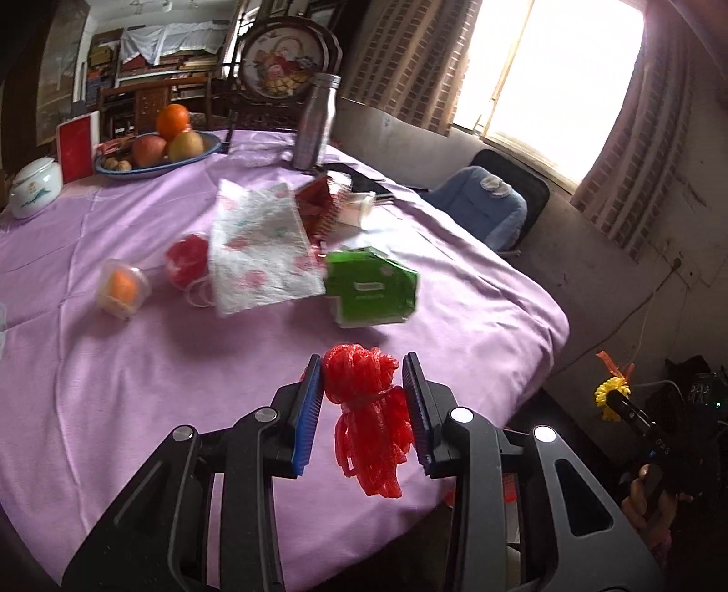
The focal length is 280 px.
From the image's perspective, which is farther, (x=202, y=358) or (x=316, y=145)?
(x=316, y=145)

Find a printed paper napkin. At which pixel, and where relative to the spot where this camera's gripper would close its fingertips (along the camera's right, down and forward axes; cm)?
(260, 255), offset (-8.6, -6.5, 8.7)

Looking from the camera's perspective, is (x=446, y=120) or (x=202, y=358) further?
(x=446, y=120)

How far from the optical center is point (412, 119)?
1116mm

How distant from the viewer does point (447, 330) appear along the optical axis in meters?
0.280

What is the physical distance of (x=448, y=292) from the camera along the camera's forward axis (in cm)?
33.3

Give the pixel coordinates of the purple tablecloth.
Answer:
(114, 387)

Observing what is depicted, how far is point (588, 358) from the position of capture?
896mm

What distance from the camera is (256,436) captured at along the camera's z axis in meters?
0.065

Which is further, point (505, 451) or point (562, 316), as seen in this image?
point (562, 316)

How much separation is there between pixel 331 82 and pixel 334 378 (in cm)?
53.9

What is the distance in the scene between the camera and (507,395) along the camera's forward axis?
22.4 centimetres

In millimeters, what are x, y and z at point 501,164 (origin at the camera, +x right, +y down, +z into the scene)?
(549, -517, 953)

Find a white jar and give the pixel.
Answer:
[34,187]

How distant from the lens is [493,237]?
0.891 meters

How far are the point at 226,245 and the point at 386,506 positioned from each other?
0.241m

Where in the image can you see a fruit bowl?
[159, 146]

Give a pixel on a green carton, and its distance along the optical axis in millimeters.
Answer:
(371,287), 241 millimeters

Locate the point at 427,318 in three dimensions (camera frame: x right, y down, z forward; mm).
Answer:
(65, 28, 289)

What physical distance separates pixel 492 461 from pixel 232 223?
0.882 ft

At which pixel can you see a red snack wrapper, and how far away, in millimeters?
[321, 205], 258 millimeters

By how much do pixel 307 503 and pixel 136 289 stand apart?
8.33 inches

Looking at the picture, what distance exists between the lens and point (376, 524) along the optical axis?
0.136 meters
